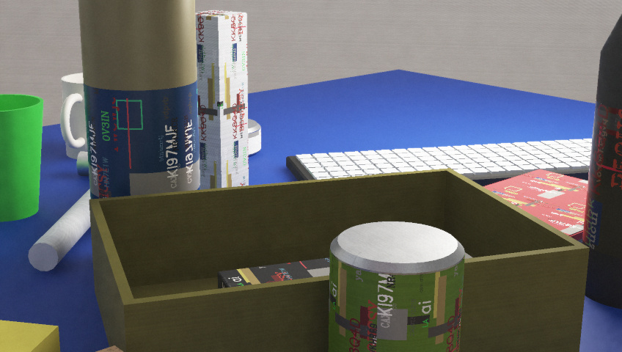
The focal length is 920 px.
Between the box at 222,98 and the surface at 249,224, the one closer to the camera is the surface at 249,224.
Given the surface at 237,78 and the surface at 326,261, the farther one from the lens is the surface at 237,78.
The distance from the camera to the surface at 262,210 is seven hundred twenty-seven millimetres.
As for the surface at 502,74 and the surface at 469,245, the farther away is the surface at 502,74.
